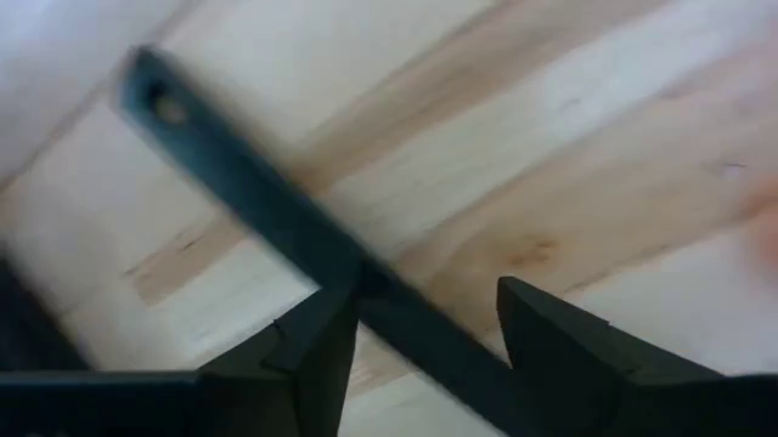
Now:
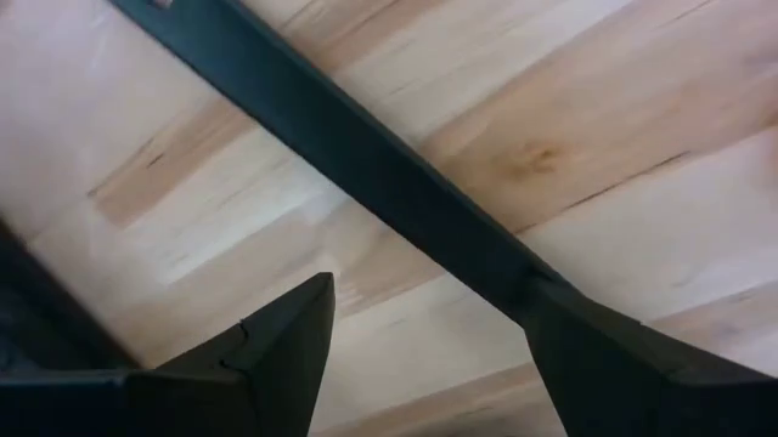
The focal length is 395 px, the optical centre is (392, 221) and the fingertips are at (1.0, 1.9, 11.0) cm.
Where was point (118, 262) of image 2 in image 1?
[145, 337]
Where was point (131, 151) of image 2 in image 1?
[169, 236]
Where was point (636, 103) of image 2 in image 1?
[621, 200]
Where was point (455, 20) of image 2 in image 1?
[452, 135]
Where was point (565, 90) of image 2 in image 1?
[557, 188]
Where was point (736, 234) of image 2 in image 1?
[728, 317]
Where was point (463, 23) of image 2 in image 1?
[460, 137]
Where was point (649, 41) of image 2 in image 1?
[629, 149]
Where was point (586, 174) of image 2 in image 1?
[580, 262]
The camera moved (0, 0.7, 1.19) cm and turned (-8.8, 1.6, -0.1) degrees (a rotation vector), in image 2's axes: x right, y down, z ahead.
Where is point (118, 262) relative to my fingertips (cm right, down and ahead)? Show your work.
In image 1: (145, 337)
Lens distortion: small
Without the rotation = (145, 337) rotated by (8.8, -1.6, 0.1) degrees = (138, 274)
Shift in x = 138 − 118 = 20 px
Pixels from centre = 138 − 392 = -254 px
Depth = (focal length × move right − pixels from centre × move ahead) ÷ shift = (395 × 0 − (-254) × 1.19) ÷ 20 = (0 − (-302.26)) ÷ 20 = 302.26 ÷ 20 = 15.1 cm
Right of the camera = (x − centre x) × depth ÷ focal length = (118 − 392) × 15.1 ÷ 395 = -10.5 cm
Down from the camera = (y − centre y) × depth ÷ focal length = (262 − 221) × 15.1 ÷ 395 = 1.6 cm
From the fingertips = (right, down, depth) − fingertips = (-10.5, 1.6, 15.1) − (1.0, 1.9, 11.0) = (-11.5, -0.3, 4.1) cm
Is that point where the fingertips would close? no
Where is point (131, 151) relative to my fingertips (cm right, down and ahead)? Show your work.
In image 1: (169, 236)
Lens distortion: small, but there's too little parallax to triangulate reliably
Depth ≈ 12.9 cm
Right of the camera = (x − centre x) × depth ÷ focal length = (131 − 392) × 12.9 ÷ 395 = -8.5 cm
Down from the camera = (y − centre y) × depth ÷ focal length = (151 − 221) × 12.9 ÷ 395 = -2.3 cm
From the fingertips = (right, down, depth) − fingertips = (-8.5, -2.3, 12.9) − (1.0, 1.9, 11.0) = (-9.5, -4.2, 1.9) cm
Is that point where the fingertips would close? no
